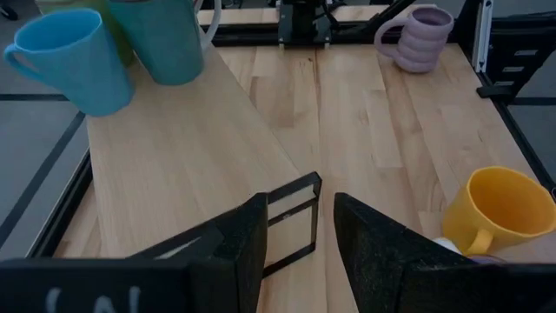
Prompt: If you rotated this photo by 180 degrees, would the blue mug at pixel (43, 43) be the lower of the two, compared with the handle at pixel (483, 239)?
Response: yes

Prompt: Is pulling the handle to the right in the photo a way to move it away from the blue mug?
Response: yes

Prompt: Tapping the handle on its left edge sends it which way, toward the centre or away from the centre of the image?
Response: away from the centre

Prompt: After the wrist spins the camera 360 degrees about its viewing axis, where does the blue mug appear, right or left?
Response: left

